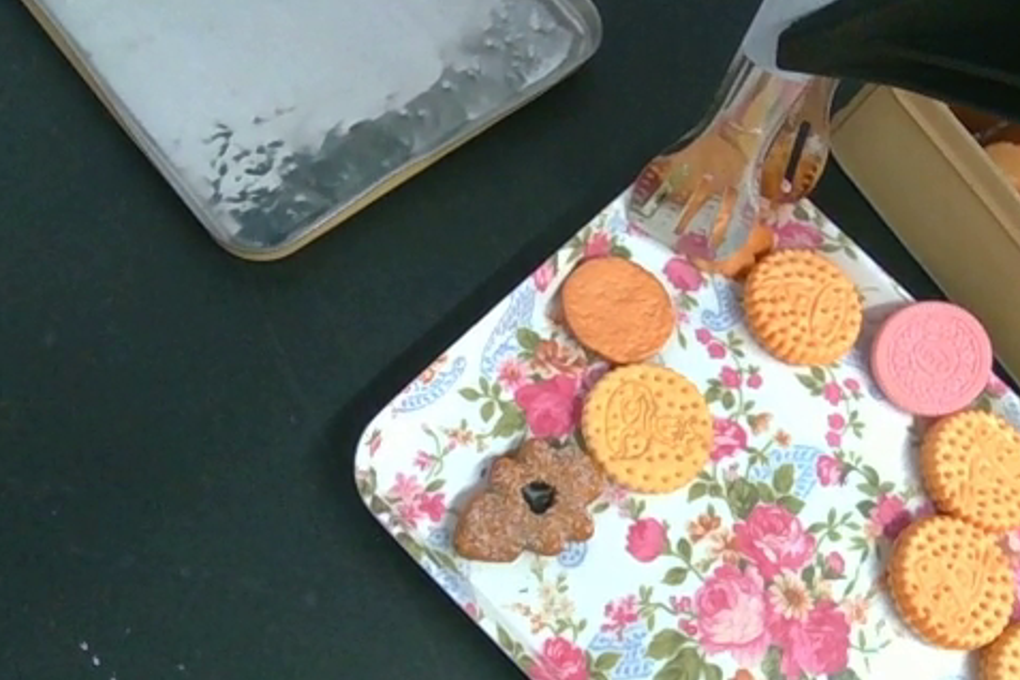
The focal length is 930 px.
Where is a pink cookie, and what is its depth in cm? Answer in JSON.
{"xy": [929, 353], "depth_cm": 36.0}
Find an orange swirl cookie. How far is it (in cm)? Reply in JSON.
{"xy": [646, 420], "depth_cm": 33.1}
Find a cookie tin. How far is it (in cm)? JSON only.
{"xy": [306, 28], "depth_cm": 36.0}
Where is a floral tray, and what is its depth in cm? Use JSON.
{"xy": [708, 634], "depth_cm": 31.7}
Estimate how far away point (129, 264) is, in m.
0.32
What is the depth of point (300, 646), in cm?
29.1
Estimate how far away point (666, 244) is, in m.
0.36
